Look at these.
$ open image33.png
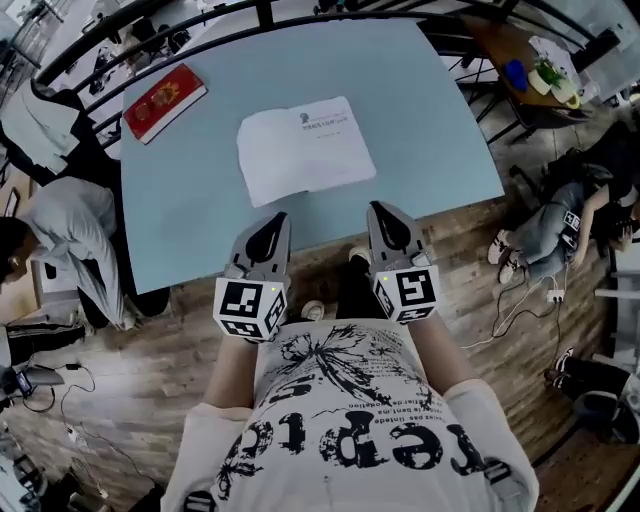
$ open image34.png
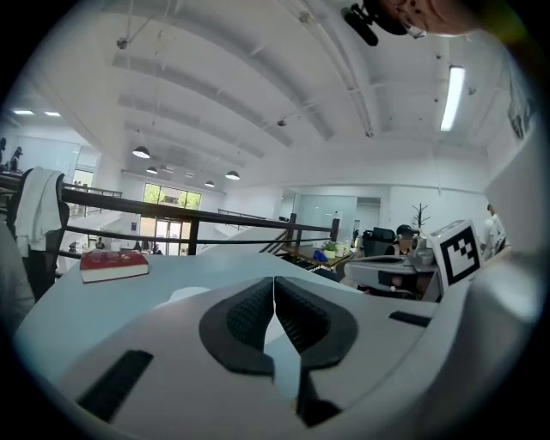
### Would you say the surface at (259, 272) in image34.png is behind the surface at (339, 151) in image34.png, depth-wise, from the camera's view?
No

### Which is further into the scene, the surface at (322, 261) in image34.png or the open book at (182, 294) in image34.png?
surface at (322, 261) in image34.png

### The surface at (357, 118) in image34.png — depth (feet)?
7.7

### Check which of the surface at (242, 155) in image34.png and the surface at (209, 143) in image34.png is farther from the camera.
surface at (242, 155) in image34.png

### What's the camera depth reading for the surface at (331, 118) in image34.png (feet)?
8.8

